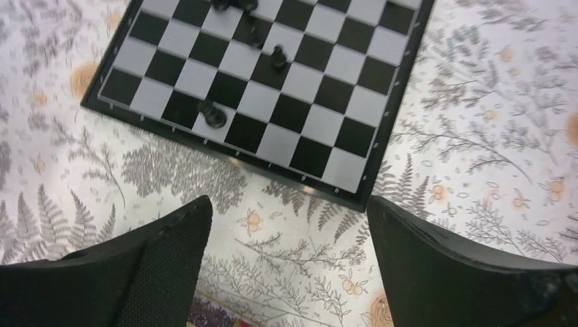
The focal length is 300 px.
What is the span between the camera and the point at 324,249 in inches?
10.83

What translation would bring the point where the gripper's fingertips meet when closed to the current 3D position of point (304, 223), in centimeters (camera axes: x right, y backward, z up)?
(1.3, -12.9, -3.5)

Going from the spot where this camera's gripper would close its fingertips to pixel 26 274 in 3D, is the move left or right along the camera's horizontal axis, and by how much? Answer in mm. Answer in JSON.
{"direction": "left", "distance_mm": 41}

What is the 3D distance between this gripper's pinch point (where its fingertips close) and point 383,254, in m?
0.050

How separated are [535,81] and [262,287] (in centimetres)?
34.2

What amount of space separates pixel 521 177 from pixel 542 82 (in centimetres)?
10.3

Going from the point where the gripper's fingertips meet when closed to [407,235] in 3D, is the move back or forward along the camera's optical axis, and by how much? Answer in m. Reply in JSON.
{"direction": "back", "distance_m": 0.049}

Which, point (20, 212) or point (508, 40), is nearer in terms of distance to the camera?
point (20, 212)

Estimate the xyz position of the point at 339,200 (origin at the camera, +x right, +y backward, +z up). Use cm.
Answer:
(4.3, -26.4, -3.0)

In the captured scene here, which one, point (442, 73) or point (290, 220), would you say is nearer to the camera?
point (290, 220)

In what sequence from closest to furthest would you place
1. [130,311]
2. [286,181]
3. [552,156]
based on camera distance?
[130,311], [286,181], [552,156]

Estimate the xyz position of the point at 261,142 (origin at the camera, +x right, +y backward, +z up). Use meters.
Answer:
(-0.028, -0.270, 0.023)

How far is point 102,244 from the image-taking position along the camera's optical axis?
0.084 meters

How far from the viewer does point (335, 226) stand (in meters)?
0.278

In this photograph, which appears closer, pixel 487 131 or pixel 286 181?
pixel 286 181

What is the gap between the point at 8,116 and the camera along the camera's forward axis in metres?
0.287

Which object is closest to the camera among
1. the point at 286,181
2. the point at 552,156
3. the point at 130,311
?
the point at 130,311

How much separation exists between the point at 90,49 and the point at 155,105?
103 mm

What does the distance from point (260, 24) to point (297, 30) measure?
0.036 meters

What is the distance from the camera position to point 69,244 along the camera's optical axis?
27.2cm

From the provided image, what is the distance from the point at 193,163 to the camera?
0.283 meters

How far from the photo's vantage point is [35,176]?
0.918ft

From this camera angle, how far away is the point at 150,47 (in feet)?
0.919

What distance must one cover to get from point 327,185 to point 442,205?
0.116 m

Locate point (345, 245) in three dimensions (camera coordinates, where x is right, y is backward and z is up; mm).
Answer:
(50, -276, -74)

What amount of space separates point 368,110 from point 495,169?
14.0 cm

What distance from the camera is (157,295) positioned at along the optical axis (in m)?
0.090
